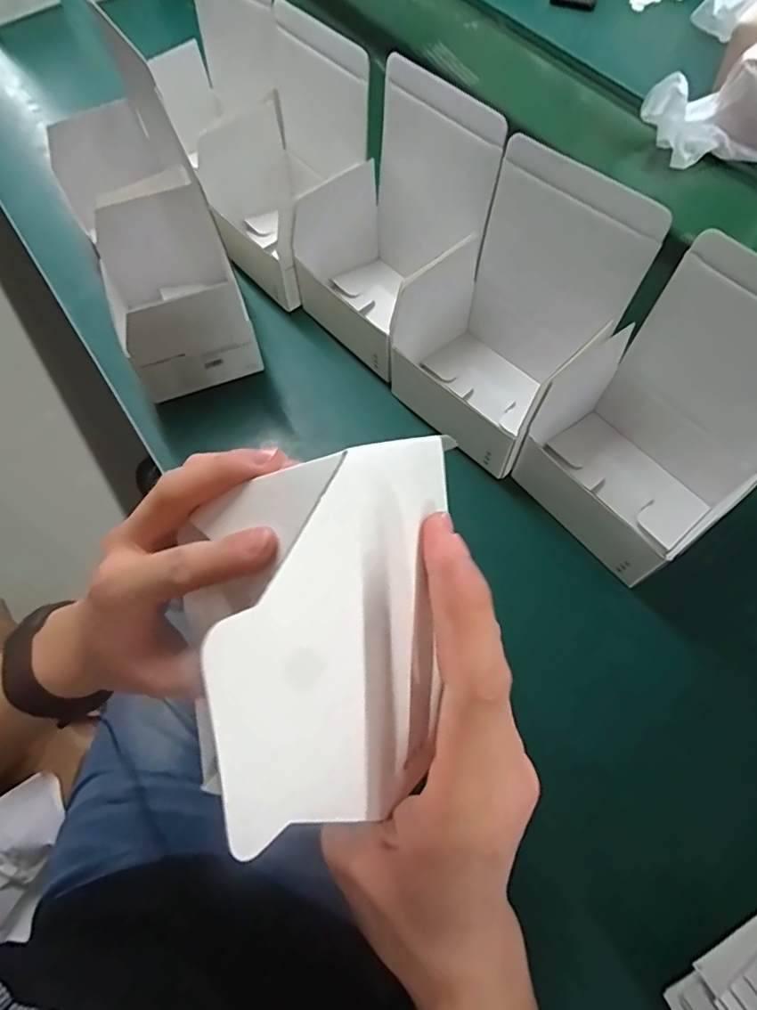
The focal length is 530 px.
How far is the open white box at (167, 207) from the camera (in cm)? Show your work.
Edges: (86, 2), (233, 379)
Physical size ≈ 42.0 cm
Size in pixels = √((233 - 86)² + (379 - 2)²) = 405 px
Depth = focal length × physical size / size in pixels = 530 × 42.0 / 405 = 55.0 cm
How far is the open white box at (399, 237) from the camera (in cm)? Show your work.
Edges: (471, 95), (323, 327)
Physical size ≈ 26.9 cm
Size in pixels = √((471 - 323)² + (327 - 95)²) = 275 px
Depth = focal length × physical size / size in pixels = 530 × 26.9 / 275 = 51.8 cm
